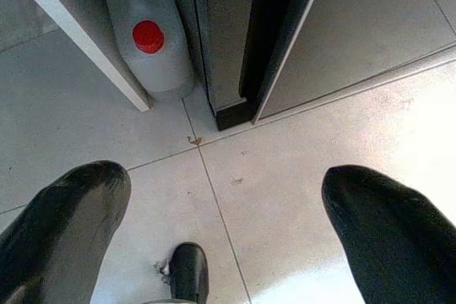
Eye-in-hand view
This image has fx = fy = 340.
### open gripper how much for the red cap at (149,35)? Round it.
Looks like 4 cm.

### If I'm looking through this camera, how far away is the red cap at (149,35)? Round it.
Looks like 49 cm.

